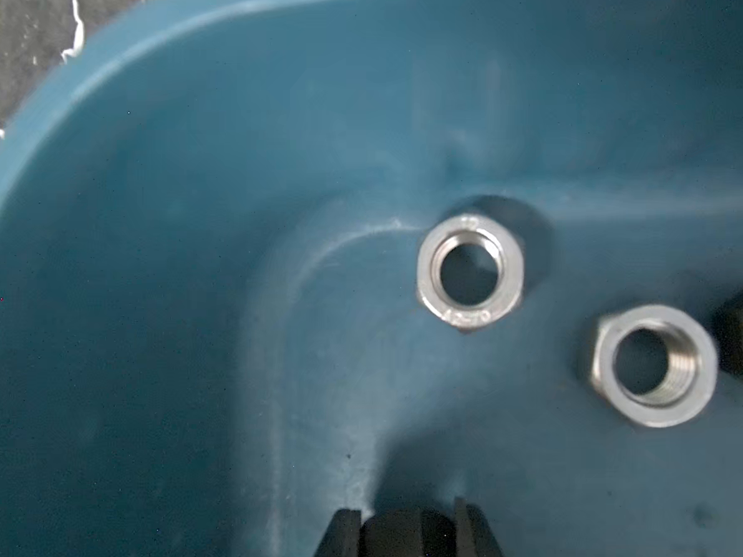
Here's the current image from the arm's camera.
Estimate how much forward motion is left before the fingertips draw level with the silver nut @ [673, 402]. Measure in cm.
0.6
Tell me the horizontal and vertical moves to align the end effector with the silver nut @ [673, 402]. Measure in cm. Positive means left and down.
-5.5, -2.9
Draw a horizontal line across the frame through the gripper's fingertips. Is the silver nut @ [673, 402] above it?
yes
